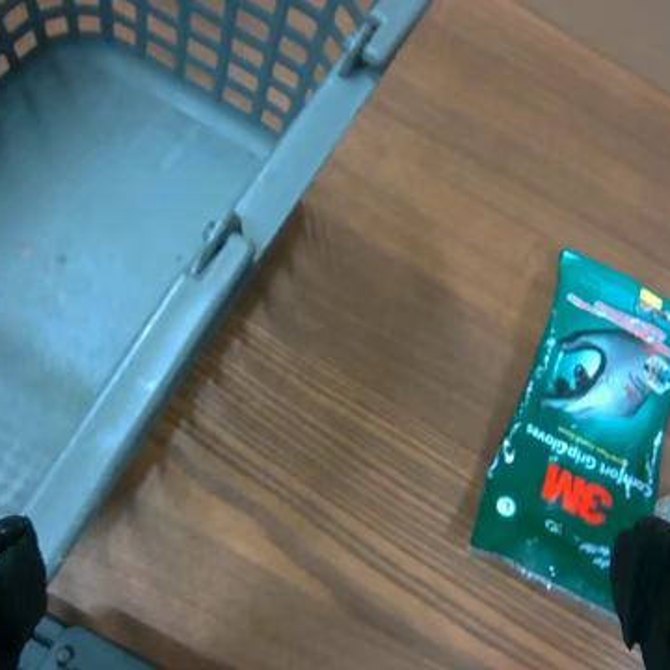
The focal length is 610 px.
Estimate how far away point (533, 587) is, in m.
0.45
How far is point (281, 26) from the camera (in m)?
0.40
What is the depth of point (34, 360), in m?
0.40
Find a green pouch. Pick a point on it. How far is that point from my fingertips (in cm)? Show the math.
Where the fingertips would meet: at (331, 550), depth ≈ 9.5 cm
Green pouch: at (572, 473), depth ≈ 47.3 cm
Ahead = object depth - fingertip depth = 47.3 - 9.5 = 37.8 cm
Right of the fingertips ≈ 18.5 cm
Down from the fingertips ≈ 7.4 cm
Total distance = √(ahead² + right² + down²) = √(37.8² + 18.5² + 7.4²) = 42.7 cm
